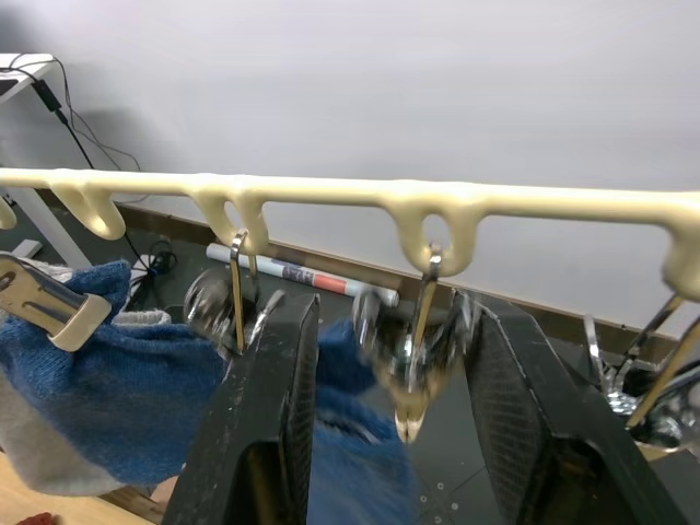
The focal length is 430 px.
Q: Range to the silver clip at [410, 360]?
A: The depth is 9.5 centimeters.
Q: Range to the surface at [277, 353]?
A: The depth is 7.0 centimeters.
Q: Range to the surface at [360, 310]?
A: The depth is 10.1 centimeters.
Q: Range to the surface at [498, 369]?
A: The depth is 7.7 centimeters.
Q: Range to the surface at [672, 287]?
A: The depth is 7.9 centimeters.
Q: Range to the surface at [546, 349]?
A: The depth is 7.2 centimeters.
